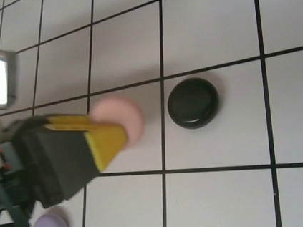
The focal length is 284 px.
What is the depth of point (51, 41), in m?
0.41
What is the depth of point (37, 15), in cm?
43.9
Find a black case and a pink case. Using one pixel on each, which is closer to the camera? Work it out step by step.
Black case: pixel (193, 101), depth: about 26.2 cm
Pink case: pixel (120, 114), depth: about 23.8 cm
Comparison: 23.8 < 26.2
Closer to the camera: pink case
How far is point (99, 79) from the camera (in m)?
0.35
